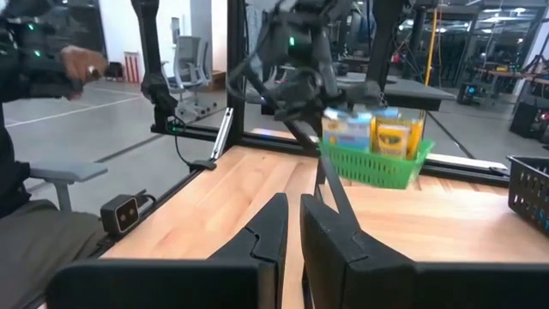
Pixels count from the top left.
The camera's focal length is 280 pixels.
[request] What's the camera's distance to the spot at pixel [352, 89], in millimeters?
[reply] 425 millimeters
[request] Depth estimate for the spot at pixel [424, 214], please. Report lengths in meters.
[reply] 0.268 meters
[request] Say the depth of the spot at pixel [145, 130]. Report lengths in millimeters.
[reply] 3327 millimeters
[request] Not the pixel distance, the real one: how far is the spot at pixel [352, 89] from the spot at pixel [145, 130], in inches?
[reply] 131.6 inches
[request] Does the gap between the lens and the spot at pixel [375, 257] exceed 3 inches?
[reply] No
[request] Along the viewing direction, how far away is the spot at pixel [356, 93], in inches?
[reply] 16.5 inches
